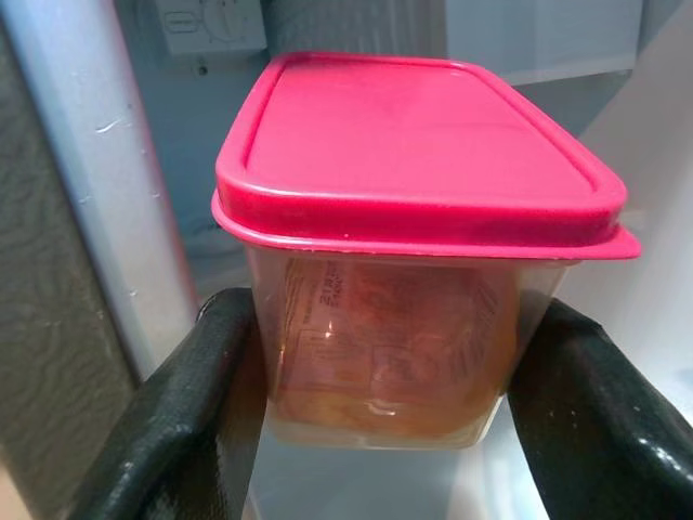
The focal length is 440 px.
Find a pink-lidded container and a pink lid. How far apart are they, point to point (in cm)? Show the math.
Pink-lidded container: at (409, 206), depth ≈ 5.7 cm
Pink lid: at (352, 154), depth ≈ 7.2 cm
Gap across the image ≈ 1.3 cm
Depth gap = 7.2 - 5.7 = 1.5 cm
Distance = √(gap across the image² + depth gap²) = √(1.3² + 1.5²) = 2.0 cm
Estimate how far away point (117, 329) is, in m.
0.09
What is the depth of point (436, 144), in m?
0.08
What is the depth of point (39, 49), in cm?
7.5
